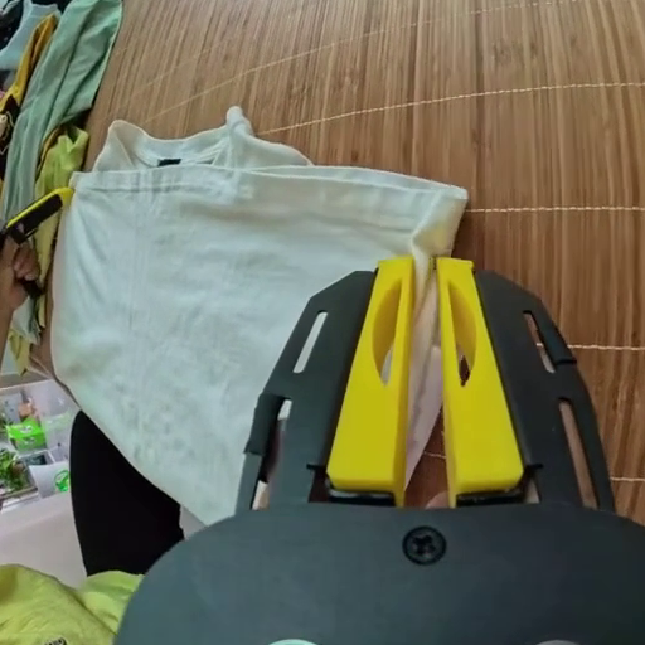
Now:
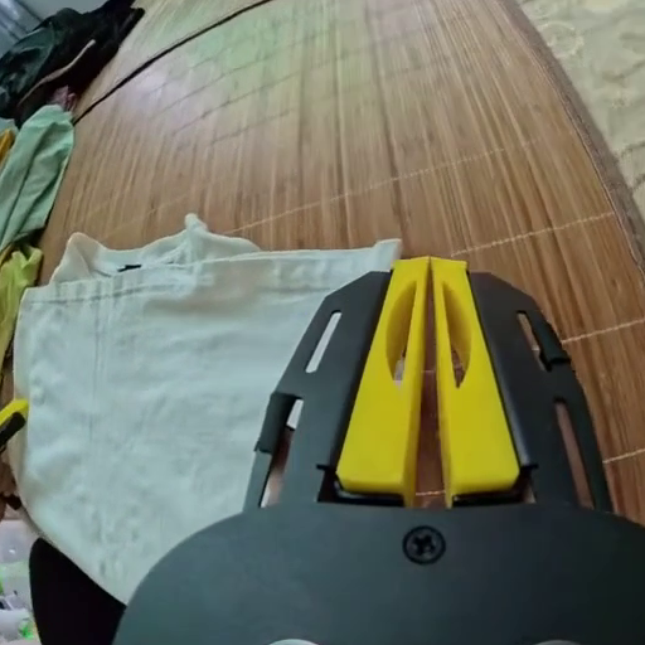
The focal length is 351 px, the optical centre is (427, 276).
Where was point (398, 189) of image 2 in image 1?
[482, 108]
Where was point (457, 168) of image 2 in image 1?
[563, 95]
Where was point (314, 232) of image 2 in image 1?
[372, 144]
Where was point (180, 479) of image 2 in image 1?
[212, 388]
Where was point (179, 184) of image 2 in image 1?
[225, 67]
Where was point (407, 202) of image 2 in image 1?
[490, 127]
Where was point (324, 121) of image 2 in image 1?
[399, 3]
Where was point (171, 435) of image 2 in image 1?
[206, 344]
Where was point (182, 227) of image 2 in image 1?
[223, 121]
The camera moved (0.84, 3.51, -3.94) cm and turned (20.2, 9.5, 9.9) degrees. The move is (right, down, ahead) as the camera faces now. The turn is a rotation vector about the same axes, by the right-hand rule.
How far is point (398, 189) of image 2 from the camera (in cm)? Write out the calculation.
In image 1: (482, 108)
Lens distortion: too large to triangulate
Estimated depth ≈ 24.1 cm
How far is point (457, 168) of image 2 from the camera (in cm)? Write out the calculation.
In image 1: (563, 95)
Lens distortion: too large to triangulate
Estimated depth ≈ 23.6 cm
